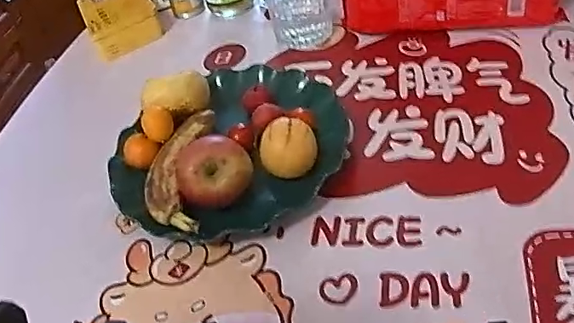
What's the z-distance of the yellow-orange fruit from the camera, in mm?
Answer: 450
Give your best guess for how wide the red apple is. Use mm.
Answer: 68
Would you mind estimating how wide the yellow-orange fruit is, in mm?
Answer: 52
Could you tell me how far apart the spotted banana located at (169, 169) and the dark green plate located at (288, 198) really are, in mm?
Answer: 114
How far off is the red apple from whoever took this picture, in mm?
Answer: 441
